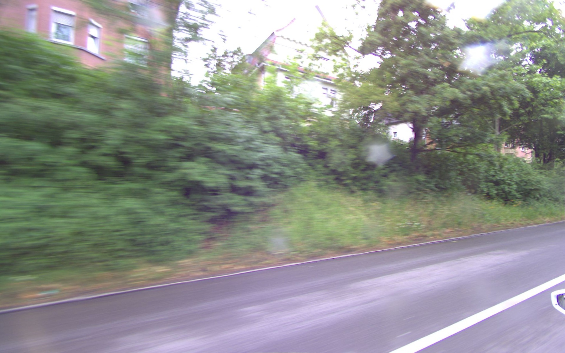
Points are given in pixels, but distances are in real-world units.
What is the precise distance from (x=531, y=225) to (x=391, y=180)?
20.4 feet

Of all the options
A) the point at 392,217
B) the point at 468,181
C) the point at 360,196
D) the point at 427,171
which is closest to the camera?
the point at 392,217

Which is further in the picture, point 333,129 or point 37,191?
point 333,129

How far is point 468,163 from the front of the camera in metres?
14.2

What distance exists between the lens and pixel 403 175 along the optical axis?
447 inches

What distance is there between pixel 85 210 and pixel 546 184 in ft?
61.6

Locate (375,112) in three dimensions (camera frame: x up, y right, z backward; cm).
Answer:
(244, 347, -1110)

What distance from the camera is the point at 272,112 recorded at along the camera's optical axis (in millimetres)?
8897

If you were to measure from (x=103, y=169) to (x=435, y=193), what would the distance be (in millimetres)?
11866

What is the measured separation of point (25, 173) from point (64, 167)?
2.16 ft

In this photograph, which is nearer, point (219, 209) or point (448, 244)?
point (219, 209)

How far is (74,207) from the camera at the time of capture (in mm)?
4825

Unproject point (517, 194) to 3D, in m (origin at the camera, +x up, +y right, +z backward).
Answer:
(-0.75, 11.58, -14.42)

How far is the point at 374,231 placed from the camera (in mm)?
7950

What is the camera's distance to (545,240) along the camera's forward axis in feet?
27.2

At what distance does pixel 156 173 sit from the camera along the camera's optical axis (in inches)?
232

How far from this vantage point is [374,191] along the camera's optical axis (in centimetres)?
1036

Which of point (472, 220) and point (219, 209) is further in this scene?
point (472, 220)

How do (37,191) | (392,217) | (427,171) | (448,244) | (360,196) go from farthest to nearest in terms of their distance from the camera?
1. (427,171)
2. (360,196)
3. (392,217)
4. (448,244)
5. (37,191)

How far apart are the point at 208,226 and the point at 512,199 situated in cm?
1482

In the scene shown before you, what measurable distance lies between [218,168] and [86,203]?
2.49 metres

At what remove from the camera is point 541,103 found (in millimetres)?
18848

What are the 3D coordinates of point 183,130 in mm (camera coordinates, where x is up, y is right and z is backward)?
(1019, -2239, -6419)
